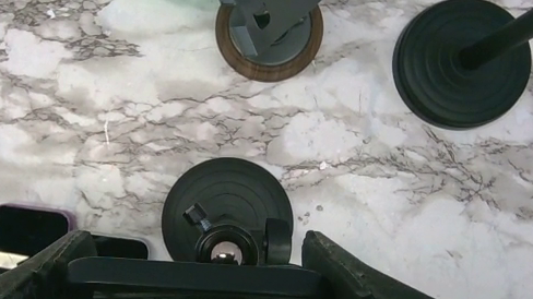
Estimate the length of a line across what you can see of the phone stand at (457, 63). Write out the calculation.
Real size ≈ 11.2 cm
Opposite edges: (392, 66), (530, 60)
Size in the image = √((530 - 392)² + (66 - 60)²) = 138 px
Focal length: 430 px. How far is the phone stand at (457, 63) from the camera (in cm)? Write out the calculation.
Depth = focal length × real size / size in the image = 430 × 11.2 / 138 = 34.9 cm
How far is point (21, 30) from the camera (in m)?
0.385
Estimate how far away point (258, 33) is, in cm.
31.6
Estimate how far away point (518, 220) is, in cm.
36.8
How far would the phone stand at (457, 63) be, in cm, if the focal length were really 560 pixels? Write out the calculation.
Depth = focal length × real size / size in the image = 560 × 11.2 / 138 = 45.4 cm
